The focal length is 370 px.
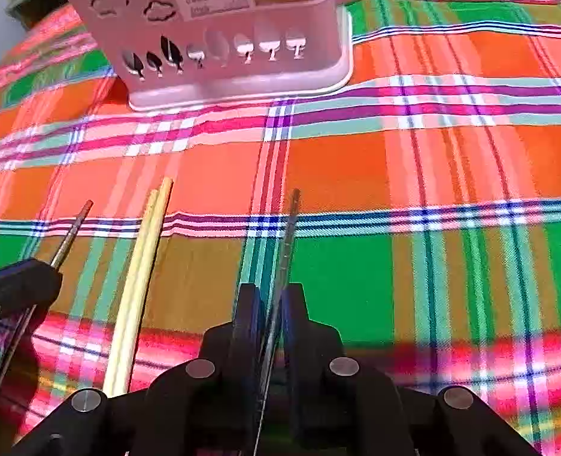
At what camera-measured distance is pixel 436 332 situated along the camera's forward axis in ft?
0.373

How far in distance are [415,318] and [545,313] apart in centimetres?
5.0

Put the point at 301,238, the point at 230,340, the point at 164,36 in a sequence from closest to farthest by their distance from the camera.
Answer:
the point at 230,340 → the point at 301,238 → the point at 164,36

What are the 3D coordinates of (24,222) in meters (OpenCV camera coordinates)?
(-0.158, -0.001, 0.189)

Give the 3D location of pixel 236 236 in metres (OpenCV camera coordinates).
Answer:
(-0.018, 0.004, 0.151)

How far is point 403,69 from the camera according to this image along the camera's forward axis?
181mm

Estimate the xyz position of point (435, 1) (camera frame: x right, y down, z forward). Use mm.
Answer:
(114, -160, 211)

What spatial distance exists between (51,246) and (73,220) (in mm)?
20

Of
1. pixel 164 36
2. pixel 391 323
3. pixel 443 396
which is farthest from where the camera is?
pixel 164 36

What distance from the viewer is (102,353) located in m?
0.136

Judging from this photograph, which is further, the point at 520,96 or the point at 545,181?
the point at 520,96

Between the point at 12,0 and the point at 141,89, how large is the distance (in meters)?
1.391

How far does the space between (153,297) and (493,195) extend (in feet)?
0.476

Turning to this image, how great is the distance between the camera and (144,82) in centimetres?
20.4

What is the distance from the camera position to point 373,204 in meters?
0.144

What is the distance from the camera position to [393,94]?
0.172 meters

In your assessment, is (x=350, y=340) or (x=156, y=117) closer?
(x=350, y=340)

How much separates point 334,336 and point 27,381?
5.79 inches

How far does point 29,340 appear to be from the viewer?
0.146 meters

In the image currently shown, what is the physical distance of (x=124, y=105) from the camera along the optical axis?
22.3cm

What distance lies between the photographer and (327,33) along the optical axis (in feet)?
0.542

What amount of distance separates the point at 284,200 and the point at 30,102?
0.887ft
